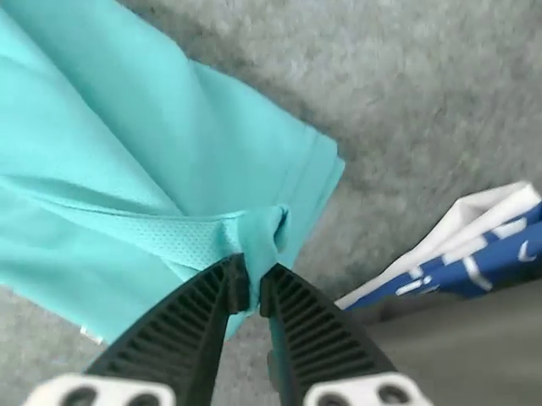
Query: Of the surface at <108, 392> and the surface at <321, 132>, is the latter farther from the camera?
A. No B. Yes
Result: B
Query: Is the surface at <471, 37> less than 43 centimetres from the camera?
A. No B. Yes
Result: B
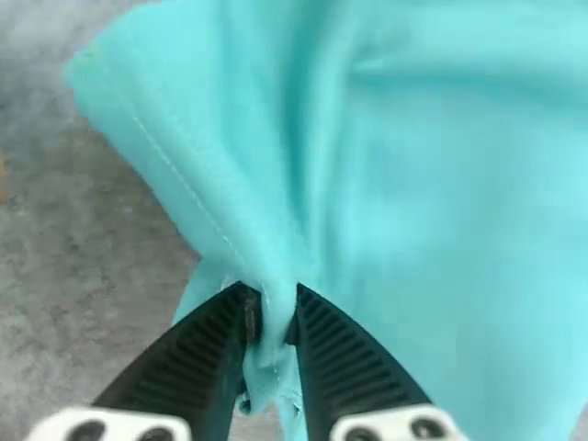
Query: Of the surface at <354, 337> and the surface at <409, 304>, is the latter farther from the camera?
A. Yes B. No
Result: A
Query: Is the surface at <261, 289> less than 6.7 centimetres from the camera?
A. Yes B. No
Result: B
